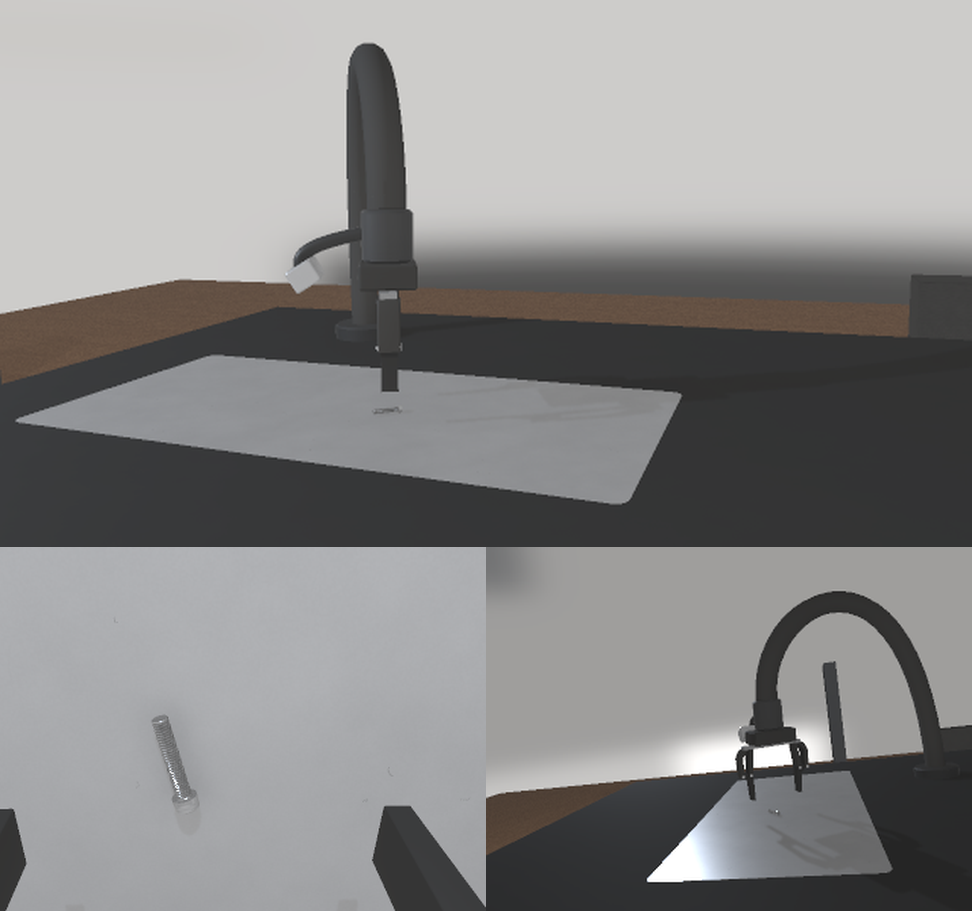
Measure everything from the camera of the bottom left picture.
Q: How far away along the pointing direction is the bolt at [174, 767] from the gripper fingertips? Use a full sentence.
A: The bolt at [174, 767] lies ahead of the gripper tips, along the gripper axis, by 0.029 meters.
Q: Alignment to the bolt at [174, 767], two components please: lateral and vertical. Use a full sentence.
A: For the TCP to aim directly at the bolt at [174, 767], the required in-plane correction is 0.007 meters to the left and 0.003 meters up.
